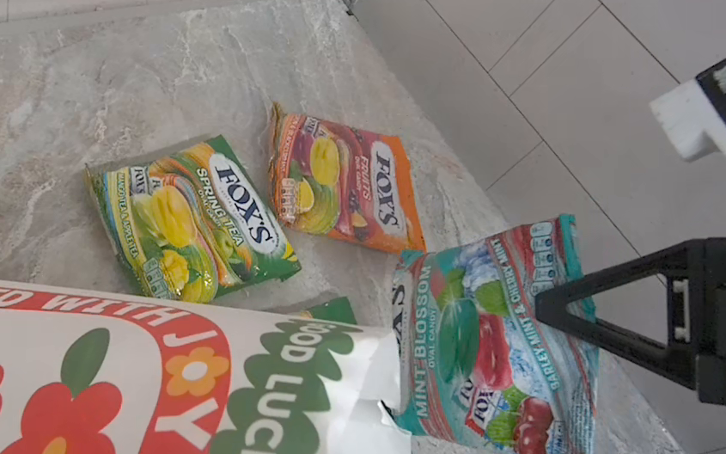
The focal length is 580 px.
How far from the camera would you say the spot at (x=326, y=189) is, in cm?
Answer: 53.2 centimeters.
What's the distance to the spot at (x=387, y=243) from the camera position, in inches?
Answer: 22.1 inches.
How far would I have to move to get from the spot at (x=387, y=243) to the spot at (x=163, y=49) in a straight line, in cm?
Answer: 28.9 centimeters.
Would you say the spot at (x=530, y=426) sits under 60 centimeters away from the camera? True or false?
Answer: True.
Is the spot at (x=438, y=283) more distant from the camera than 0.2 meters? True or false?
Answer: True.
